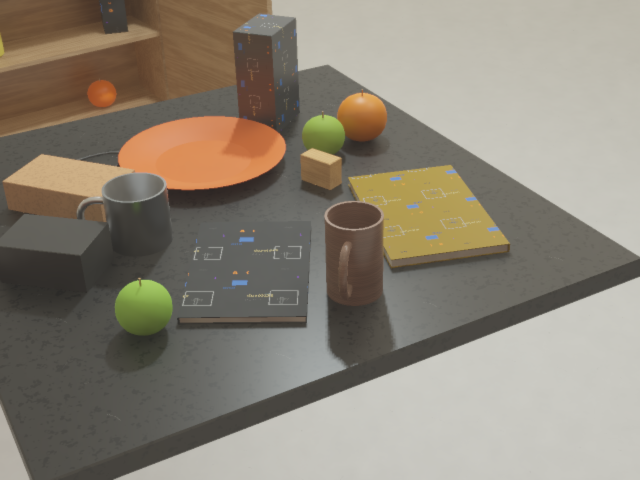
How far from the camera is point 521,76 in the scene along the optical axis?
13.952ft

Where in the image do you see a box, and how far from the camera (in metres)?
(59, 187), 1.301 metres

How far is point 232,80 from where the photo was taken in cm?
225.9

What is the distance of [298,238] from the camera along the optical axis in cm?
123.8

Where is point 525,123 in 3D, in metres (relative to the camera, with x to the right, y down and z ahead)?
(0.834, -0.473, 3.815)

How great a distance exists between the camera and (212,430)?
3.154ft

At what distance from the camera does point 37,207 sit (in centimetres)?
132.1

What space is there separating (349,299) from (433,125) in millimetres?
2789

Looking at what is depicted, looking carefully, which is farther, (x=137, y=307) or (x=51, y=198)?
(x=51, y=198)

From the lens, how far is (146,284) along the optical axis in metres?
1.063

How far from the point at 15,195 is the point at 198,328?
408 millimetres

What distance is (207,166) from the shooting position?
1.439m

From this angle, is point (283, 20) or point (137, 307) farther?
point (283, 20)

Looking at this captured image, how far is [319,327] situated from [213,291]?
0.470ft

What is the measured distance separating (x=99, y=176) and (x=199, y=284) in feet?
0.920

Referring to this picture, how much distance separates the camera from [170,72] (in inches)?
96.65

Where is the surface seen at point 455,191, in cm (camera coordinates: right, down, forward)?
(19.2, -6.9, 133.2)

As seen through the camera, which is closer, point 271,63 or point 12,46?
point 271,63
